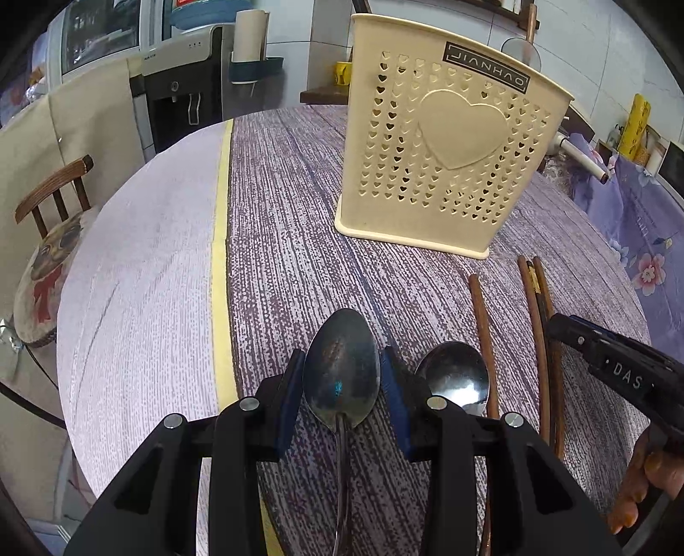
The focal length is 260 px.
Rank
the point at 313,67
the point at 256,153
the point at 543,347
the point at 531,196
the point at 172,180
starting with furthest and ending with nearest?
1. the point at 313,67
2. the point at 531,196
3. the point at 256,153
4. the point at 172,180
5. the point at 543,347

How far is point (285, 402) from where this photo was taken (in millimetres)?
80

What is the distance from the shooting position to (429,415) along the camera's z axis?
0.071 meters

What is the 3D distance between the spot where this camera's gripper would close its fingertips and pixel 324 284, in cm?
4.9

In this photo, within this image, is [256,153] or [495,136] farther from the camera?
[256,153]

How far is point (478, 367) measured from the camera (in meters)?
0.113

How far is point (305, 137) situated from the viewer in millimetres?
324

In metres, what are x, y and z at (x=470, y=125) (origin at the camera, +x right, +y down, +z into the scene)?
(0.072, -0.091, 0.115)

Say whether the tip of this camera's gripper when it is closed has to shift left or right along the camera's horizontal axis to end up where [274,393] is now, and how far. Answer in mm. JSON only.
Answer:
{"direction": "left", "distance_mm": 24}

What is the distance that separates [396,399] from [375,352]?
0.027 metres

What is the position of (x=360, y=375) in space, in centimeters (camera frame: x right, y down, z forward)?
(0.7, 3.6, 10.3)

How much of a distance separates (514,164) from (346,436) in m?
0.182

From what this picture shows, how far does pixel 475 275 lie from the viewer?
6.84 inches

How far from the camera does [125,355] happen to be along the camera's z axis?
11.2 cm

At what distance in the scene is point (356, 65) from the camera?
0.101 meters

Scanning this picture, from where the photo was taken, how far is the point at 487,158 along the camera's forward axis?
5.16 inches

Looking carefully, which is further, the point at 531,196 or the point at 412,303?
the point at 531,196

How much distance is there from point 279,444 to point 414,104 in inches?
6.40

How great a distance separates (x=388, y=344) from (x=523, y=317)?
113 mm

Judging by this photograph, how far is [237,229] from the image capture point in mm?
188

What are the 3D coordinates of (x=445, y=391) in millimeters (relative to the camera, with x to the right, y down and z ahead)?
(47, 48, 106)

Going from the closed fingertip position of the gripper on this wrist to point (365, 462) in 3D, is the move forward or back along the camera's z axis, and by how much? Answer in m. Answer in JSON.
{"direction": "back", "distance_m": 0.031}

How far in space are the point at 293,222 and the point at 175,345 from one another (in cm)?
12.5

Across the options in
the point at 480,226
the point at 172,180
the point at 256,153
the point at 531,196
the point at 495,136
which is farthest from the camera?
the point at 531,196

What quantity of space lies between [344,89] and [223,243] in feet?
2.747

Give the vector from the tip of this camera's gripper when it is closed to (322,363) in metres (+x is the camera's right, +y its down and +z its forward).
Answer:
(-0.008, -0.003, -0.025)

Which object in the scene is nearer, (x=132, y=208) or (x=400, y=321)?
(x=400, y=321)
